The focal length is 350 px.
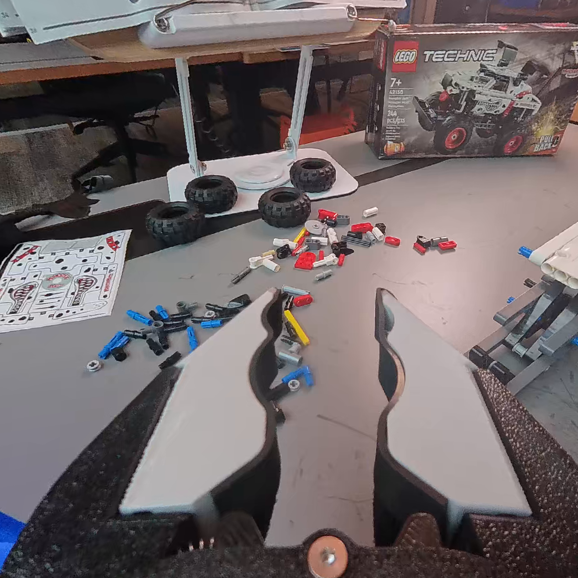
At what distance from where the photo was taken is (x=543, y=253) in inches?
7.41

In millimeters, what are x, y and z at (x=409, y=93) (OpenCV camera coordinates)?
(159, -245, 475)

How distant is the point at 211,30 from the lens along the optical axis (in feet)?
1.113

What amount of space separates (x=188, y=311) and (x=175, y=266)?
7.4 centimetres

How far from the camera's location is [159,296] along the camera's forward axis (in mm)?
317

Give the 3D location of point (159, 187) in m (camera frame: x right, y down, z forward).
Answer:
(-0.161, -0.122, 0.498)

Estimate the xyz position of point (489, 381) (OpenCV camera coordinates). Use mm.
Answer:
(51, 24, 82)

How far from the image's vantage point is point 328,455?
0.188m

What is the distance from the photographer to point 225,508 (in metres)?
0.062

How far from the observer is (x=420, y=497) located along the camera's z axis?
0.060 meters

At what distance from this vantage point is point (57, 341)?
11.15 inches

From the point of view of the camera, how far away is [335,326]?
0.886ft

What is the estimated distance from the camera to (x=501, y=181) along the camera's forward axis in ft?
1.479

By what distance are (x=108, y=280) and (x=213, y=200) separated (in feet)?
0.444
